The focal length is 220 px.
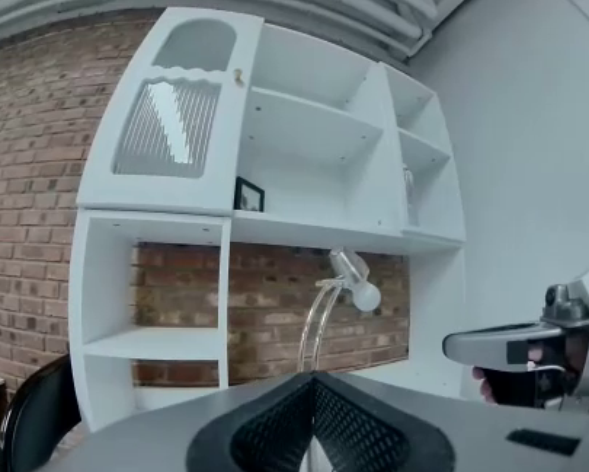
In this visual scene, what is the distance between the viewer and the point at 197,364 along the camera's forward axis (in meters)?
0.572

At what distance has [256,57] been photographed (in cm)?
65.0

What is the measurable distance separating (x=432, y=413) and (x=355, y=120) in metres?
0.646

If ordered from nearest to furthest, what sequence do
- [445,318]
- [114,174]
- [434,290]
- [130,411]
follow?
[114,174] < [130,411] < [445,318] < [434,290]

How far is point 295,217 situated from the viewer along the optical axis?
0.441 m

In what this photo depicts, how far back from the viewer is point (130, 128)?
370 millimetres

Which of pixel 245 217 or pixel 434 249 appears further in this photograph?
pixel 434 249

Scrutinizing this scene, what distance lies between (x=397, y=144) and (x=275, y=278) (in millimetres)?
550

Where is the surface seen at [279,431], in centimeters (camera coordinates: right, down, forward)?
(-0.6, 7.4, 6.5)

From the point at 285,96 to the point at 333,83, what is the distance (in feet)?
1.254

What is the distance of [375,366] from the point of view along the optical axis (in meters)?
0.728

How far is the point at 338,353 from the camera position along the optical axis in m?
0.718

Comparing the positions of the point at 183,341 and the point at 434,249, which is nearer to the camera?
the point at 183,341

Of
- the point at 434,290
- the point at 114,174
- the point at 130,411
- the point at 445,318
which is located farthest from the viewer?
the point at 434,290

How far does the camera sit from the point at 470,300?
2.632 feet

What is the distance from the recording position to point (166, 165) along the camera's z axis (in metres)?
0.379

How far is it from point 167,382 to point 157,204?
0.543 metres

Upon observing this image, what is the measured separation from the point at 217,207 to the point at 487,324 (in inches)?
43.09

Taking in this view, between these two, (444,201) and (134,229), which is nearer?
(134,229)

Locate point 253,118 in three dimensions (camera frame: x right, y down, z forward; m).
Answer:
(-0.112, -0.322, 0.572)

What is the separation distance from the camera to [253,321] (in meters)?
0.657

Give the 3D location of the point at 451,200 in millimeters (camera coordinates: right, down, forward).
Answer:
(521, -130, 638)

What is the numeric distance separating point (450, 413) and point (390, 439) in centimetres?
2.3
